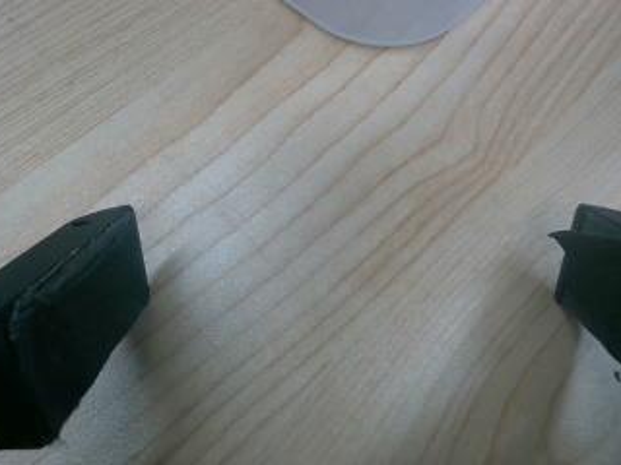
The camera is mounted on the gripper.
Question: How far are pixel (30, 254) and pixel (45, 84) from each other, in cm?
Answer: 7.5 cm

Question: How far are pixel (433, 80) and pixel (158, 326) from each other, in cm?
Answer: 9.7 cm

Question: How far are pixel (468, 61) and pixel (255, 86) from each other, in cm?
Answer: 6.2 cm

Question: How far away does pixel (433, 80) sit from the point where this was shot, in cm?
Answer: 11.9 cm

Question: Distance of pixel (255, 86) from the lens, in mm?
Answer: 119 mm

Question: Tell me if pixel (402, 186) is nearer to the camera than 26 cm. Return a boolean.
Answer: True

